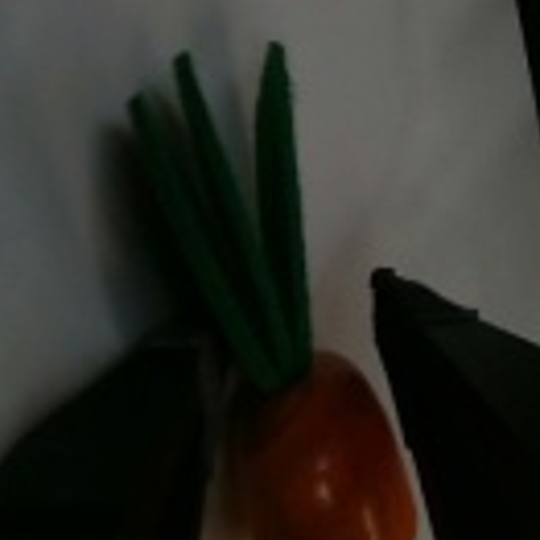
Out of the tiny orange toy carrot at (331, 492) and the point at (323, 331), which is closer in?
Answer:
the tiny orange toy carrot at (331, 492)
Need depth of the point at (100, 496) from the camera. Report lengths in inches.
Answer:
3.0 in
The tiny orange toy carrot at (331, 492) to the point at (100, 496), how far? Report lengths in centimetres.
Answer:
6.4 cm
